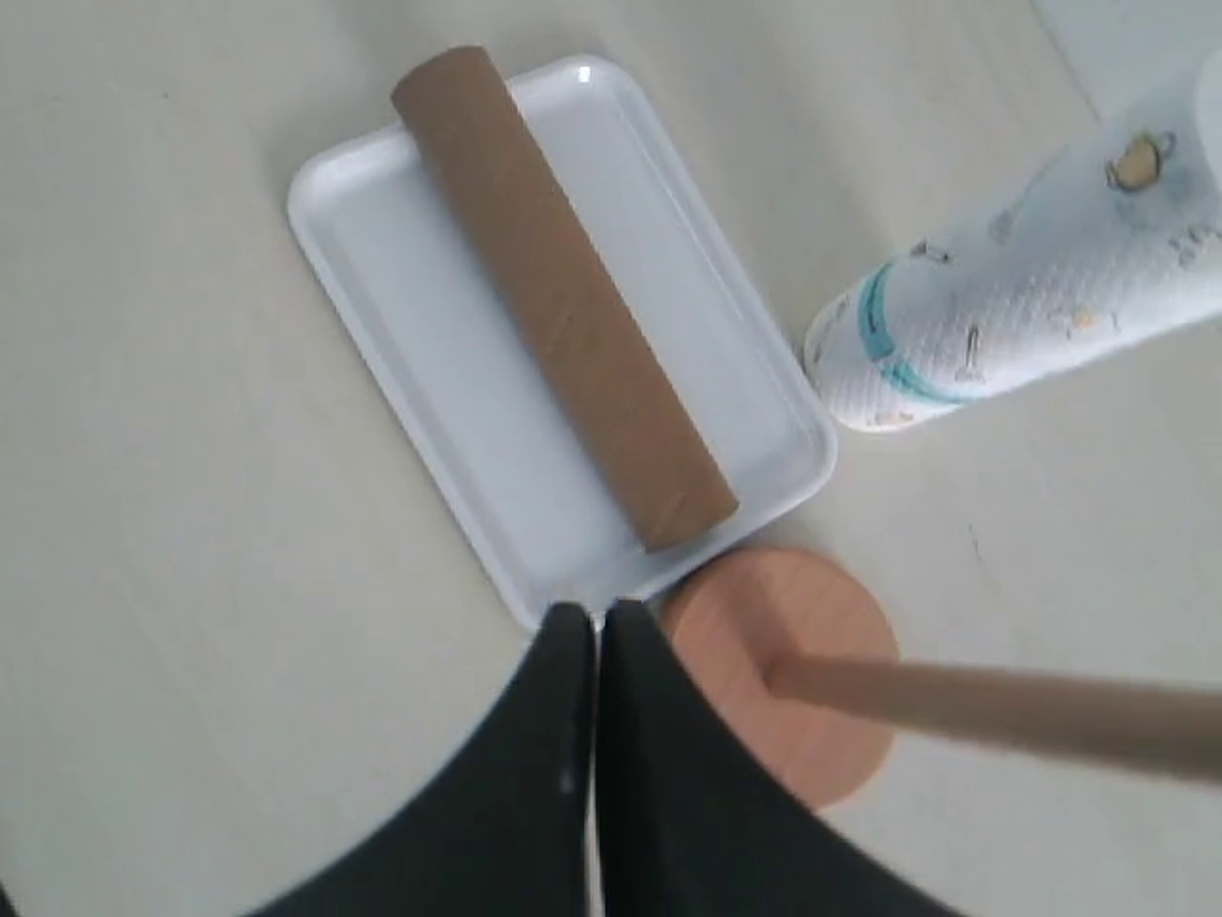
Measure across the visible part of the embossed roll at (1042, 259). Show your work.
Real size ≈ 7.0 cm
Edges: (1004, 198), (1102, 355)
Size in pixels = √((1102 − 1004)² + (355 − 198)²) = 185 px
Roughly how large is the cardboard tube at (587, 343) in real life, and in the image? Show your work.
Real size ≈ 24.5 cm
Edges: (429, 61), (695, 536)
Size in pixels = √((695 − 429)² + (536 − 61)²) = 544 px
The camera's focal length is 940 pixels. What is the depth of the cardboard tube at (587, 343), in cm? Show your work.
Distance = focal length × real size / size in pixels = 940 × 24.5 / 544 = 42.3 cm
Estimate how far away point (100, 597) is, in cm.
39.7
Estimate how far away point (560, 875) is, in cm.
6.3
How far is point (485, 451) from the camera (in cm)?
45.2
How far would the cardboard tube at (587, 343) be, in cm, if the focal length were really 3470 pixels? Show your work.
Distance = focal length × real size / size in pixels = 3470 × 24.5 / 544 = 156.3 cm
